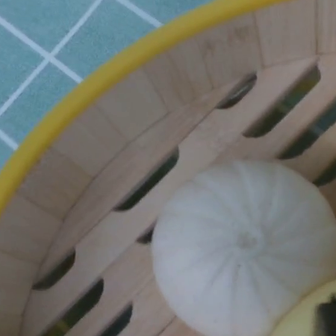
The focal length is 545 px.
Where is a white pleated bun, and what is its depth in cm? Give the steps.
Location: (244, 245)
Edges: (171, 309), (312, 184)
Apparent size = sqrt((312 - 171)^2 + (309 - 184)^2) = 188 px
Actual size: about 5.2 cm
Distance = focal length * actual size / apparent size = 545 * 5.2 / 188 = 15.1 cm
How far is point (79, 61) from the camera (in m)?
0.23
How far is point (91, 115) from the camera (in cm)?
15.9
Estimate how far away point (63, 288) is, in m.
0.18
